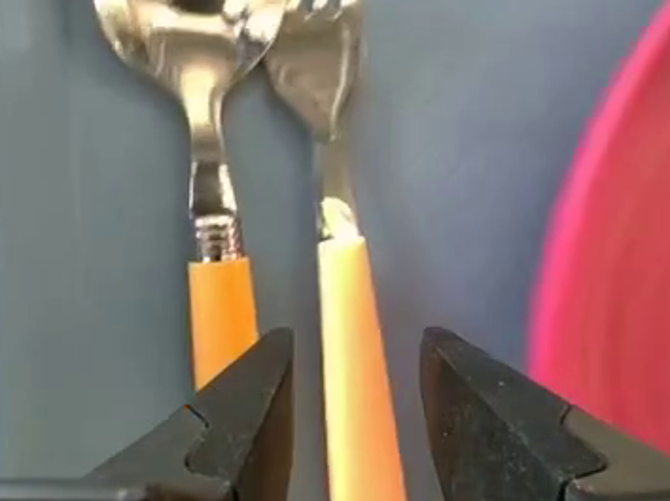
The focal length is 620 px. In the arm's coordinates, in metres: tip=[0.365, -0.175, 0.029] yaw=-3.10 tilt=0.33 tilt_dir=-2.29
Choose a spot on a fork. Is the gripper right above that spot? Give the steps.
Fork: at (343, 246)
Spot straight below the gripper: (333, 329)
Error right in the image ≈ 0.004 m
Error up in the image ≈ 0.018 m
Image right, in the arm's axes = (cos(yaw), sin(yaw)) = (cos(-3.10), sin(-3.10)) = (-0.999, -0.042)
Image up, in the arm's axes = (-sin(yaw), cos(yaw)) = (0.042, -0.999)
Move = error right · image right + error up · image up = 0.004 · (-0.999, -0.042) + 0.018 · (0.042, -0.999) = (-0.003, -0.018) m
Target = tip + move = (0.365, -0.175) + (-0.003, -0.018) = (0.362, -0.193) m
Length of the move = √((-0.003)² + (-0.018)²) = 0.018 m
Lined up (within 0.02 m)? 0.018 < 0.02, so yes
